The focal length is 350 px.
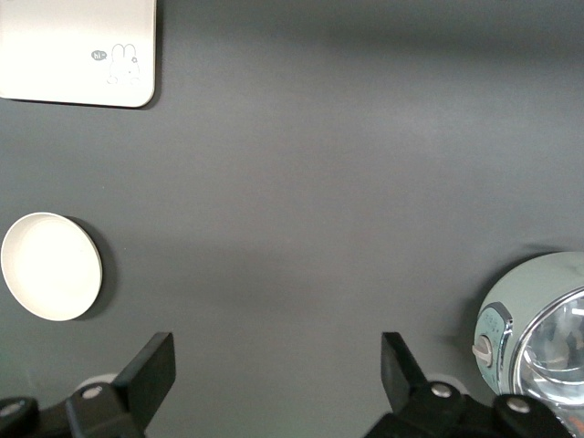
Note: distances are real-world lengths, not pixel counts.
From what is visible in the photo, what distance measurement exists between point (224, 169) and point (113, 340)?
0.39 metres

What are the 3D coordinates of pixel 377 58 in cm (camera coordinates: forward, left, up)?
(51.2, -12.1, 23.5)

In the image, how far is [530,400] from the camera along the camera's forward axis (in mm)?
95

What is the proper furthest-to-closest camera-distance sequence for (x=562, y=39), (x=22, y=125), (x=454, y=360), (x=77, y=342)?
(x=77, y=342) > (x=22, y=125) > (x=454, y=360) > (x=562, y=39)

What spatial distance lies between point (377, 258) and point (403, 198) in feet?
0.34

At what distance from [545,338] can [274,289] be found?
1.338ft

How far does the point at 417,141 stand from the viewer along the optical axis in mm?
521

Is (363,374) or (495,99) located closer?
(495,99)

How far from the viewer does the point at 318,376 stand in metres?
0.60

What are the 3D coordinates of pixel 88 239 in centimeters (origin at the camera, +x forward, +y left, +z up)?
(60.9, 35.7, -3.3)

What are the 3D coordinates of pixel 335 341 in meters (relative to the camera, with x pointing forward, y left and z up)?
(0.589, -0.068, -0.203)

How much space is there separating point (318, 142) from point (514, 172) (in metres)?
0.29

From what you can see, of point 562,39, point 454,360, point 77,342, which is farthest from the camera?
point 77,342

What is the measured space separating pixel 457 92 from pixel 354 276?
313 mm

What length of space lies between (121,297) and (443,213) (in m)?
0.57

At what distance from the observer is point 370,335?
22.77 inches

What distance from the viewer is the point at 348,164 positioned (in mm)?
541

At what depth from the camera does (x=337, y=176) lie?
0.55 meters

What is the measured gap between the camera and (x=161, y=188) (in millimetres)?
595

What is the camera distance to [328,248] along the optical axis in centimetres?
56.7

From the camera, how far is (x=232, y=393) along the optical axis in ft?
2.08

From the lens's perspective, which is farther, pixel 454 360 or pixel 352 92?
pixel 454 360

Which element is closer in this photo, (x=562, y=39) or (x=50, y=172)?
(x=562, y=39)
